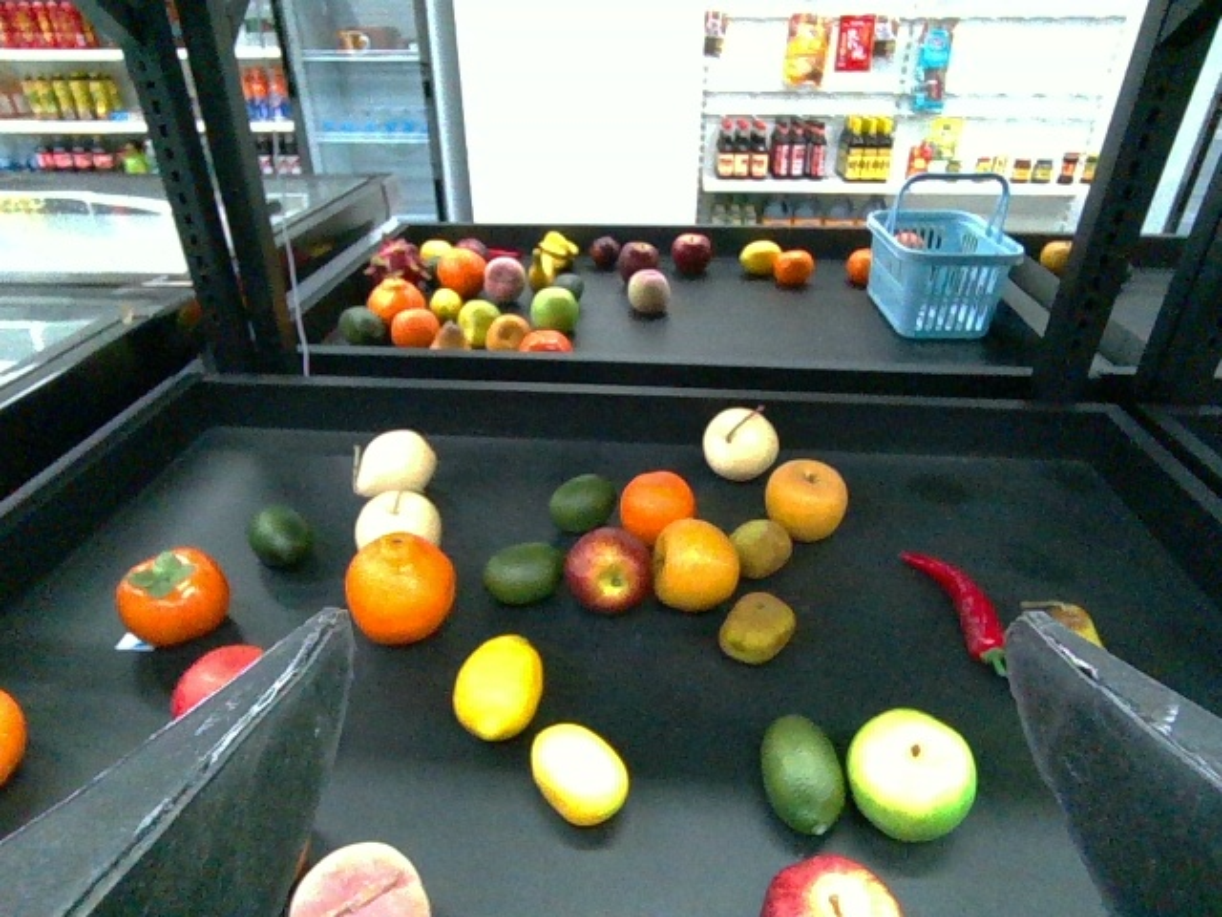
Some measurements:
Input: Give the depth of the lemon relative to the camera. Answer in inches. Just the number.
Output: 22.8
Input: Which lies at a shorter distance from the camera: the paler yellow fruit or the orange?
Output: paler yellow fruit
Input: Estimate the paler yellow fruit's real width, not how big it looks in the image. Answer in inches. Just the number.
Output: 3.1
